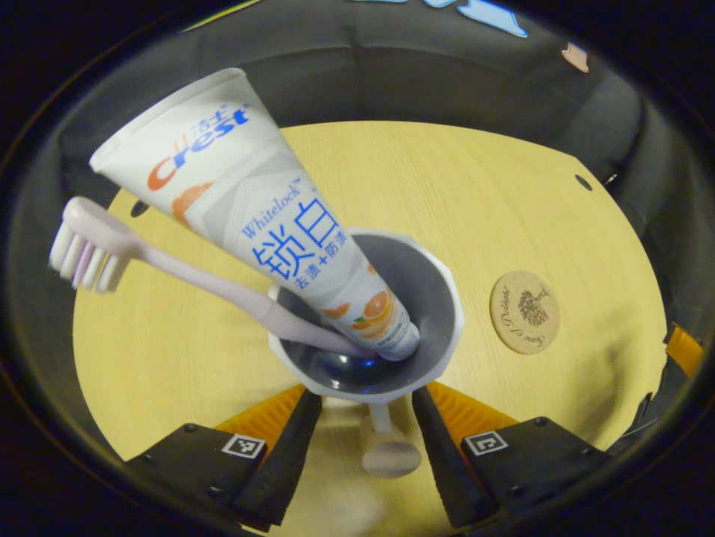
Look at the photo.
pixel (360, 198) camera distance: 0.25 meters
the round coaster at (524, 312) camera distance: 0.19 meters
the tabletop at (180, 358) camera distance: 0.16 meters
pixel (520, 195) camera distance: 0.26 meters
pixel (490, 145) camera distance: 0.32 meters
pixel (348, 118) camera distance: 0.38 meters
